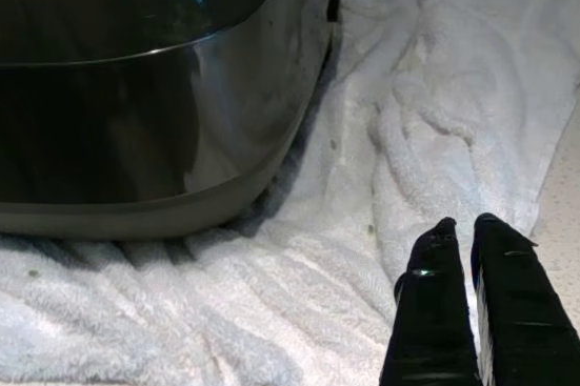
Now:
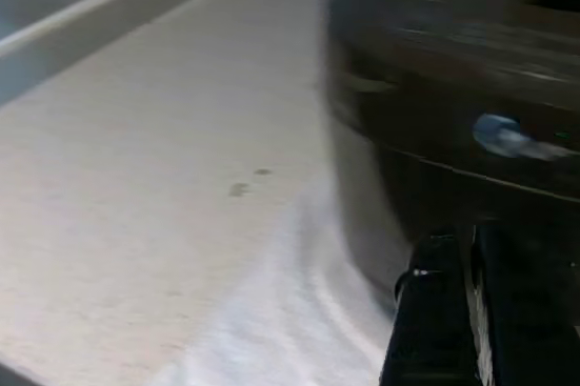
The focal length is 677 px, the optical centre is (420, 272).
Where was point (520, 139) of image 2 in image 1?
out of view
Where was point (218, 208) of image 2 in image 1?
out of view
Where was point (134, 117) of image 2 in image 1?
out of view
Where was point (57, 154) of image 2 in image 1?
out of view
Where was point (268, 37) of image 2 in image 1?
out of view
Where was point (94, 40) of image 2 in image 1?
out of view
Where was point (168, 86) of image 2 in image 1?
out of view
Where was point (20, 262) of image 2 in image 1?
out of view
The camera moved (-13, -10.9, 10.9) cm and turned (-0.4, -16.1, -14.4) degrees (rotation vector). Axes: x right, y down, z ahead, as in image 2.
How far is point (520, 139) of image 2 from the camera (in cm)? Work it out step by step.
Match in image 1: out of view, so can't triangulate
Depth: about 23.8 cm
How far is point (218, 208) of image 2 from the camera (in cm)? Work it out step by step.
Match in image 1: out of view, so can't triangulate
Depth: about 48.7 cm
